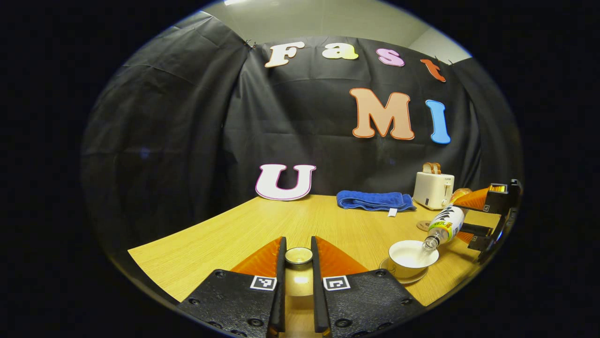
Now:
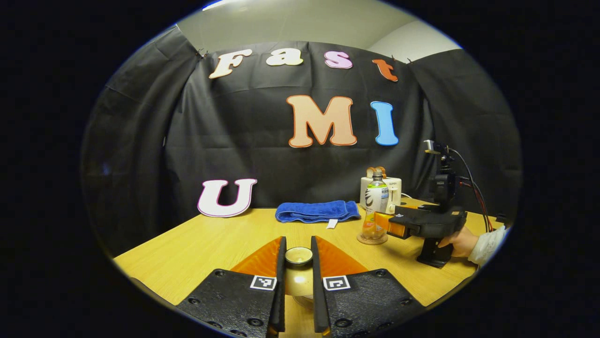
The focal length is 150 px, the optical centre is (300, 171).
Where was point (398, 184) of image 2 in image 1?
[451, 180]
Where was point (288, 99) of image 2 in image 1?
[351, 91]
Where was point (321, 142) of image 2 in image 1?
[383, 134]
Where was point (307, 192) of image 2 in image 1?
[365, 182]
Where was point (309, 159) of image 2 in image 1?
[369, 150]
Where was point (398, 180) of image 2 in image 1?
[452, 176]
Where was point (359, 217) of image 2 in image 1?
[414, 208]
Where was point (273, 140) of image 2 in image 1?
[335, 129]
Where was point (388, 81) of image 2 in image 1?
[438, 81]
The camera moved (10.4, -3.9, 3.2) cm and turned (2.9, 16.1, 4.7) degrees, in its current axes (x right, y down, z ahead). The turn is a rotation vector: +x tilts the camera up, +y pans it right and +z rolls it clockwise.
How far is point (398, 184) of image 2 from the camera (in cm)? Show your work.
Same point in image 1: (451, 180)
Lens distortion: too large to triangulate
Depth by eye ≈ 54.3 cm
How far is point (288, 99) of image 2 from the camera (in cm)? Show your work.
Same point in image 1: (351, 91)
Lens distortion: too large to triangulate
Depth by eye ≈ 74.1 cm
